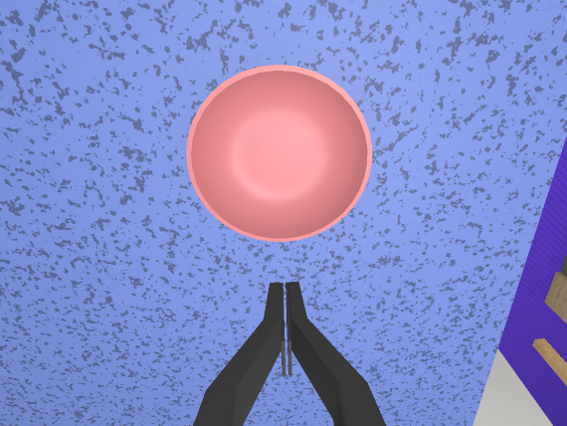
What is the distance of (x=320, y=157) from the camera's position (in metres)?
0.221

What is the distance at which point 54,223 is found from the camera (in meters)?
0.248

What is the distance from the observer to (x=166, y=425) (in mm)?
394

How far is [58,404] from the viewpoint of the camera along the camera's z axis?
0.366 meters

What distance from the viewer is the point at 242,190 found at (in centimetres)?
23.0

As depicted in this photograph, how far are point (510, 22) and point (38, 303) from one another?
42.5 centimetres

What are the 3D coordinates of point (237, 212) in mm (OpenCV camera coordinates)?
(-34, 0, 228)

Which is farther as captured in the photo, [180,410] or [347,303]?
[180,410]

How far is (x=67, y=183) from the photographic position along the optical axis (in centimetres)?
23.2

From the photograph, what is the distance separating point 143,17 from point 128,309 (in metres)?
0.241

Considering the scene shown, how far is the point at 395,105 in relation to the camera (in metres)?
0.208

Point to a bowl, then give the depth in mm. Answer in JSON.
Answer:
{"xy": [279, 153], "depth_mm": 219}

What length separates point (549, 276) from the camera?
145.0cm

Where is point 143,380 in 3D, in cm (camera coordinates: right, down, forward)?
(-15.4, 18.5, 34.9)

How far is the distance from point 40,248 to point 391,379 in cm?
37.7

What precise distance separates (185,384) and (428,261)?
293 mm

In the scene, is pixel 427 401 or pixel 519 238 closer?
pixel 519 238

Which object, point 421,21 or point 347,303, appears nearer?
point 421,21
